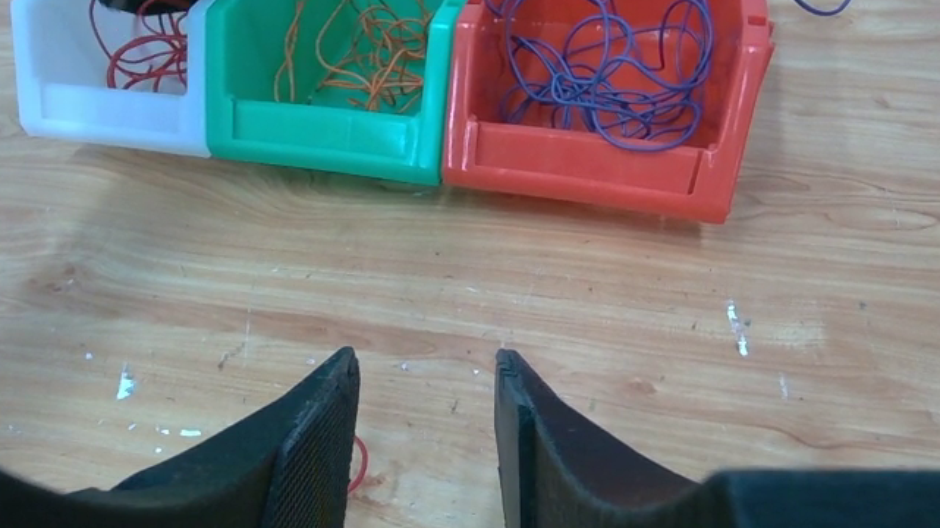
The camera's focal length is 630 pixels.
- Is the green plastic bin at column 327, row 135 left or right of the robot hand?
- left
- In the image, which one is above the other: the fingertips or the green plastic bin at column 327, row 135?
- the green plastic bin at column 327, row 135
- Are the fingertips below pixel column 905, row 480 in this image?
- no
